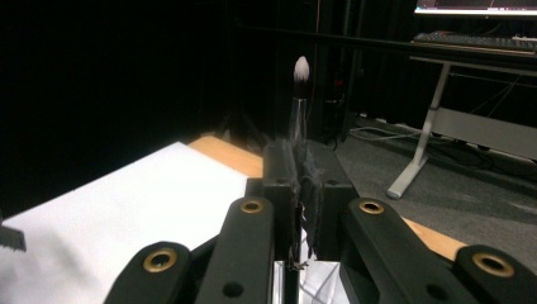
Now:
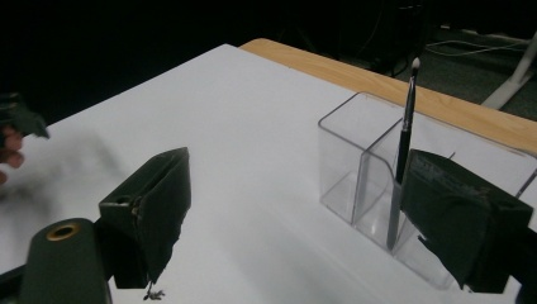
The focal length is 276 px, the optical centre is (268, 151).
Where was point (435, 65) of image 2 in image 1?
[357, 147]
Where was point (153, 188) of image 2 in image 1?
on the gripper
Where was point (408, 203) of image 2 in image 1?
on the gripper
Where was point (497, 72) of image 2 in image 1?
[403, 155]
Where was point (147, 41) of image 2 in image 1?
[100, 123]
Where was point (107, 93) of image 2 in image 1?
[49, 171]
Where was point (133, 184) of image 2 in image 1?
on the gripper
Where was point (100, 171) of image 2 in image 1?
[59, 272]
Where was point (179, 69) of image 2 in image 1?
[137, 165]
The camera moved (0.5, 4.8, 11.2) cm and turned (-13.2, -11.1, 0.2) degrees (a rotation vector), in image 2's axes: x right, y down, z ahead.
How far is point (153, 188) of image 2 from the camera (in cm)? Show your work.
In image 1: it moves with the camera, so can't triangulate
Depth ≈ 7.0 cm
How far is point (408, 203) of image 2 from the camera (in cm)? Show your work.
In image 1: it moves with the camera, so can't triangulate
Depth ≈ 9.0 cm
